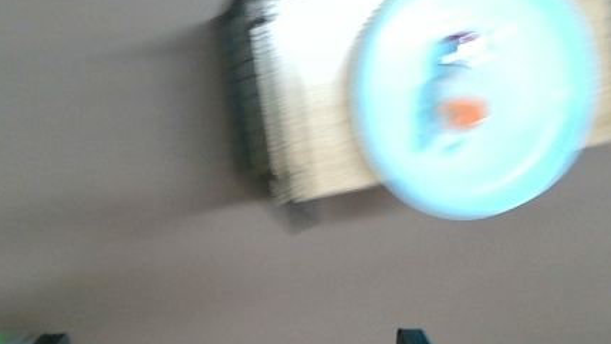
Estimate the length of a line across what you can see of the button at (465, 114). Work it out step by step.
Real size ≈ 3.8 cm
Edge pixels: (439, 114), (488, 114)
Size in the image = 488 − 439 = 49 px
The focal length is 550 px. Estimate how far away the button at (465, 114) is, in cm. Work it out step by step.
Depth = focal length × real size ÷ size in the image = 550 × 3.8 ÷ 49 = 42.7 cm
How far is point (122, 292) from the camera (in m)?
0.541
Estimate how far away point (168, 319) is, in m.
0.552
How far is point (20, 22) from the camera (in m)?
0.502
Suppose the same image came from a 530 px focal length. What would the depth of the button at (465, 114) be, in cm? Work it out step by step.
Depth = focal length × real size ÷ size in the image = 530 × 3.8 ÷ 49 = 41.1 cm
